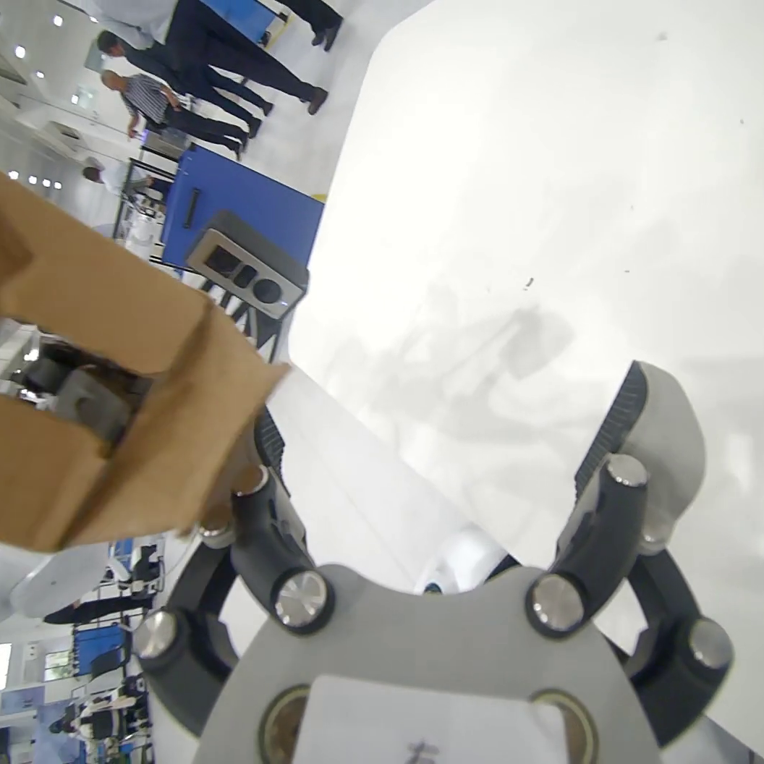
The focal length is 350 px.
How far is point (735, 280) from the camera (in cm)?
19.6
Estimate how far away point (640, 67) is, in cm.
25.5
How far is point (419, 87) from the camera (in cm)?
46.8
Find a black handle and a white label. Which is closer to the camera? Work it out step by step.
Black handle: pixel (194, 194), depth: about 114.1 cm
White label: pixel (352, 720), depth: about 4.2 cm
Comparison: 4.2 < 114.1
Closer to the camera: white label
